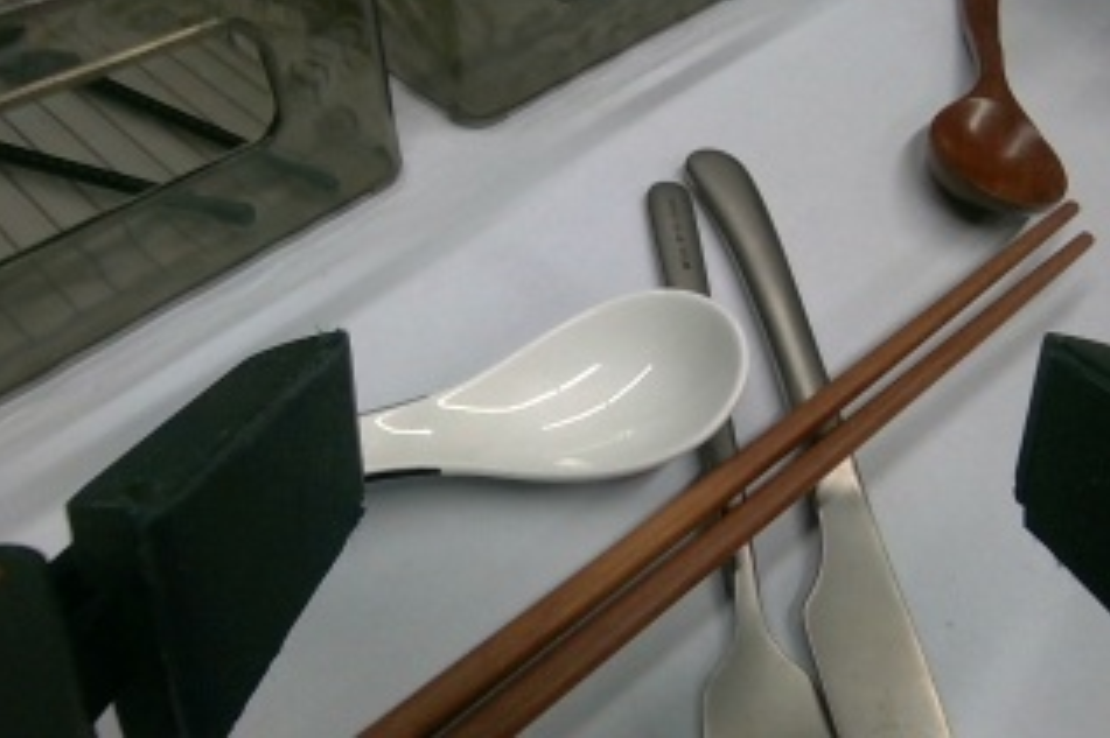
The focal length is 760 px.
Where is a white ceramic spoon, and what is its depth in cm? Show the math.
Position in the image: (614, 393)
Edges: (427, 471), (742, 336)
Apparent size = sqrt((742 - 427)**2 + (471 - 336)**2) = 343 px
Physical size ~ 7.0 cm
Distance from the camera = focal length * physical size / apparent size = 760 * 7.0 / 343 = 15.5 cm
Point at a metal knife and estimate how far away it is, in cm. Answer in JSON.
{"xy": [877, 687], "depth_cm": 13.6}
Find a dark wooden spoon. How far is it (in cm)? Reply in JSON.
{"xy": [992, 155], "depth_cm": 22.6}
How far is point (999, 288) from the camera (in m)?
0.21
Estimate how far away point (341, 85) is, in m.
0.19
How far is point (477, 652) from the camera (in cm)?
12.9
